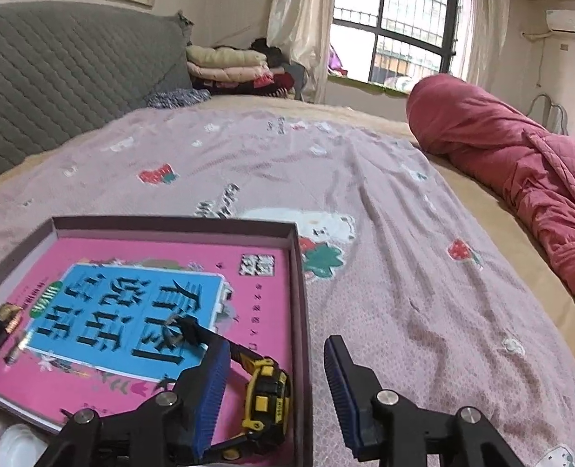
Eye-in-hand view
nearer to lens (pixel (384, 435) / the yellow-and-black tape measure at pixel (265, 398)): pixel (384, 435)
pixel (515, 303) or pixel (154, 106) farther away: pixel (154, 106)
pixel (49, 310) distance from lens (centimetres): 17.8
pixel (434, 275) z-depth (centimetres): 27.6
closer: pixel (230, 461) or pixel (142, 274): pixel (230, 461)
